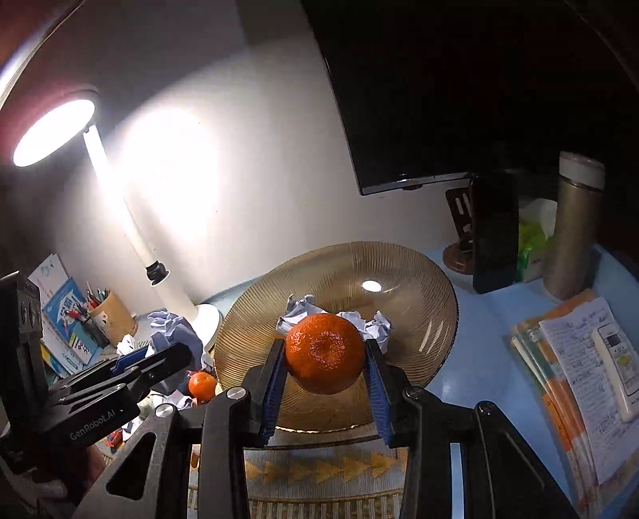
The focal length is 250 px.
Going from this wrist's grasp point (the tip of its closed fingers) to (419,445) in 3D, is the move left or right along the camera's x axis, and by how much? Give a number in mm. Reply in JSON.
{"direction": "right", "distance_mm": 25}

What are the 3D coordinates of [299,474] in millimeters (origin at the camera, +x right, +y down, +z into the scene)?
(-22, 184, 184)

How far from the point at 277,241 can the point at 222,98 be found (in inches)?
10.26

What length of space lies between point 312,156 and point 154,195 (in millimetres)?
289

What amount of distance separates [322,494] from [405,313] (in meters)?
0.22

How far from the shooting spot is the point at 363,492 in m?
0.16

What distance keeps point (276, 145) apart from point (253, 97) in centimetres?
8.8

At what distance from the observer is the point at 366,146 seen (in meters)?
0.23

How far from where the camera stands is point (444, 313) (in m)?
0.22

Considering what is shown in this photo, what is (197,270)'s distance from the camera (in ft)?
1.43

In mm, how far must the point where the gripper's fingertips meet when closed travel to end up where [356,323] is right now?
153

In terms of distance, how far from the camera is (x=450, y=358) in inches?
9.47

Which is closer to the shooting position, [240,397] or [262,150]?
[240,397]

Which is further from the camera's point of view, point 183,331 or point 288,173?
point 288,173

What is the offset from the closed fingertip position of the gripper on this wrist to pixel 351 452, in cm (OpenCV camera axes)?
(2.7, 12.4, 6.3)

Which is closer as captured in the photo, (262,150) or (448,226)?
(262,150)

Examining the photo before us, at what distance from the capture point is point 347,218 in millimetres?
387

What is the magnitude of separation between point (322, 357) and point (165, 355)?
0.382 feet

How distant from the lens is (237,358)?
26.6 centimetres

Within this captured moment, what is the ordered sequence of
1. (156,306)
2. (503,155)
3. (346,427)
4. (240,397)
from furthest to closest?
1. (156,306)
2. (503,155)
3. (346,427)
4. (240,397)

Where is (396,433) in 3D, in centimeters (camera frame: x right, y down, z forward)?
(2.3, 4.7, 6.3)

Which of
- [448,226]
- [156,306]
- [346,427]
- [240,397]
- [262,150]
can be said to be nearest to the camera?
[240,397]

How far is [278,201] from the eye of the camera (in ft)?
1.21

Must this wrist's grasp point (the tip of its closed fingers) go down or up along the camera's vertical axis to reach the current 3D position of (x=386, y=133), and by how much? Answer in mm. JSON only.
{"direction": "up", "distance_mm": 192}

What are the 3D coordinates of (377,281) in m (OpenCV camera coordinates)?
(0.077, -0.002, 0.340)

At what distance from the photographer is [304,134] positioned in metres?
0.31

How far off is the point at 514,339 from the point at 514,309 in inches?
2.81
